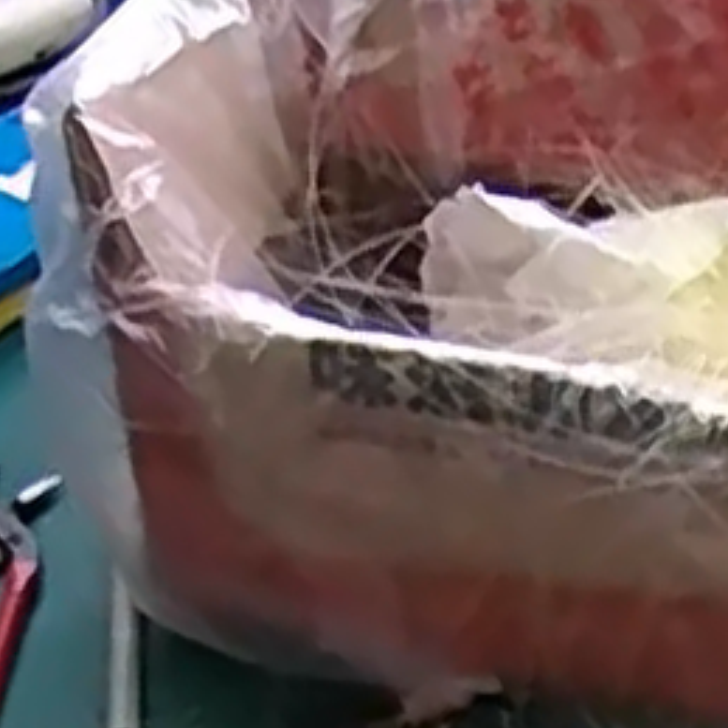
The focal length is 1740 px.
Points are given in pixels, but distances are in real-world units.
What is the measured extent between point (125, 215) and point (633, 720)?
185 millimetres

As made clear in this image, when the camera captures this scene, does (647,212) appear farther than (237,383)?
Yes

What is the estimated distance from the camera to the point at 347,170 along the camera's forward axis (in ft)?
1.832

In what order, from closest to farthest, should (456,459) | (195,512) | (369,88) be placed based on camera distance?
(456,459) < (195,512) < (369,88)

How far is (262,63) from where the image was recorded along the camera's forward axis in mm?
508

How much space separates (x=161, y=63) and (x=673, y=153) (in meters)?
0.155

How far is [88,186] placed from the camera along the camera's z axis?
0.438 meters

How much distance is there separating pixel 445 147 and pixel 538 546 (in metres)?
0.165

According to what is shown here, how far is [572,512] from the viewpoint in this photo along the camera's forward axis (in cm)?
40.7

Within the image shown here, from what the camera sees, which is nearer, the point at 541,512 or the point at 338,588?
the point at 541,512

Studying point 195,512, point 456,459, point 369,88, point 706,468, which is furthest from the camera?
point 369,88

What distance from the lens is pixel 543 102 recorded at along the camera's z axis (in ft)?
1.753

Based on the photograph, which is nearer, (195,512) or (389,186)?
(195,512)

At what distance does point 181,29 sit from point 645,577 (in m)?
0.188

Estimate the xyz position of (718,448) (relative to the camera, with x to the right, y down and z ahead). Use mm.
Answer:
(83, 20, 403)

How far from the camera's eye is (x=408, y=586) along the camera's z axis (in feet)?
1.491

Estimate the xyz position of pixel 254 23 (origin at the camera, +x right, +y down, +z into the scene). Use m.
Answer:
(-0.030, -0.095, 0.503)

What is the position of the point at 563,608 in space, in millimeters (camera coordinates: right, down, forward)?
(49, 60, 423)

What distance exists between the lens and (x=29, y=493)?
1.889 feet

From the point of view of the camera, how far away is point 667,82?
1.675 ft

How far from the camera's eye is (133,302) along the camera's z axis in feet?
1.467

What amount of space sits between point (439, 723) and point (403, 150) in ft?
0.605

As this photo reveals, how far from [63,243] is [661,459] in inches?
6.20
